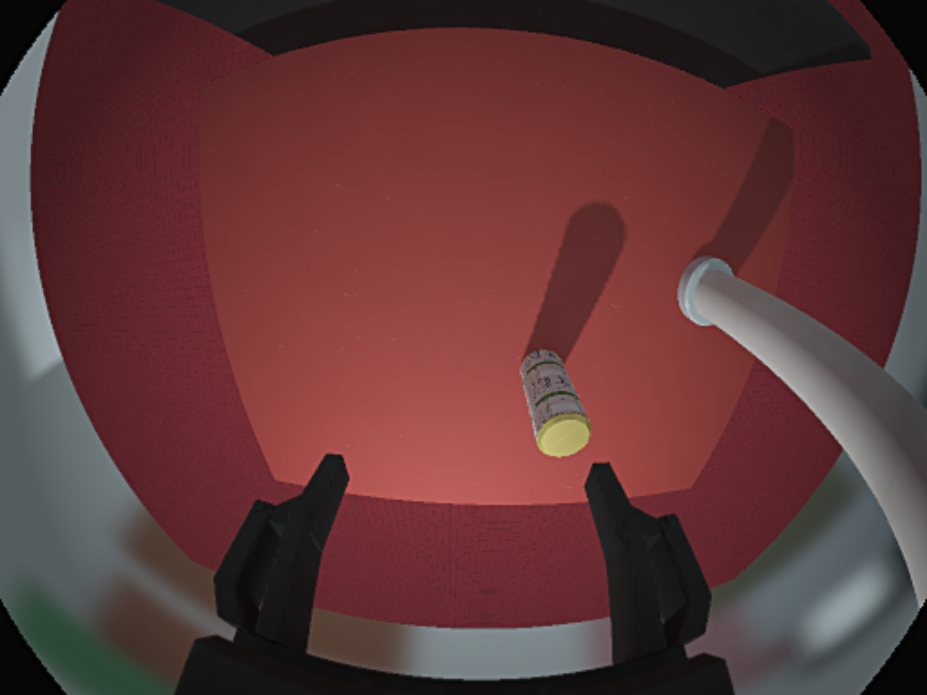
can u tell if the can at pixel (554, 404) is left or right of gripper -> Right.
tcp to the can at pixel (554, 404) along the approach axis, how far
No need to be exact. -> 16 centimeters.
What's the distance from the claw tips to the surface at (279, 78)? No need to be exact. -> 44 centimeters.
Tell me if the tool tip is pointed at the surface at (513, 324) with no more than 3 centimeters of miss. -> No.
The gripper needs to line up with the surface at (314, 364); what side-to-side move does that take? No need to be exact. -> Left: 21 centimeters.
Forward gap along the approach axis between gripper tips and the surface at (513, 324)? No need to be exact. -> 27 centimeters.
